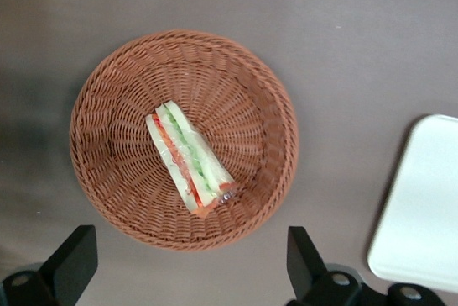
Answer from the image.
Q: Distance of the basket from the lens?
A. 0.963 m B. 0.651 m C. 0.440 m D. 1.424 m
A: C
Q: Tell me if the basket is wider than 0.12 m.
A. Yes B. No
A: A
Q: distance camera the sandwich
A. 0.133 m B. 0.078 m C. 0.380 m D. 0.224 m
A: C
Q: How much is the distance from the basket seen at x=112, y=100 to the sandwich seen at x=189, y=159?
A. 0.091 m B. 0.145 m
A: B
